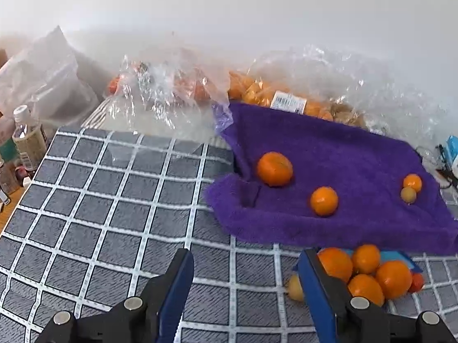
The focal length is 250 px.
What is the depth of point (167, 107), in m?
0.322
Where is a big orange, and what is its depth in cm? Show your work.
Pixel: (274, 166)
Edge pixels: (261, 156), (287, 182)
Span in pixels = √((287 - 261)² + (182 - 156)²) = 37 px
Actual span ≈ 4.1 cm
Depth = focal length · actual span / span in pixels = 250 · 4.1 / 37 = 27.7 cm
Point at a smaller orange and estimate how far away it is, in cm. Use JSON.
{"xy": [324, 201], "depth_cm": 26.0}
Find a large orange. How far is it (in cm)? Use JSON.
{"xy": [392, 275], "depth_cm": 20.4}
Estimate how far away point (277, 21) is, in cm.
40.5
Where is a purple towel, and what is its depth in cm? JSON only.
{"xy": [365, 166], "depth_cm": 36.6}
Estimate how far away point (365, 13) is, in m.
0.371
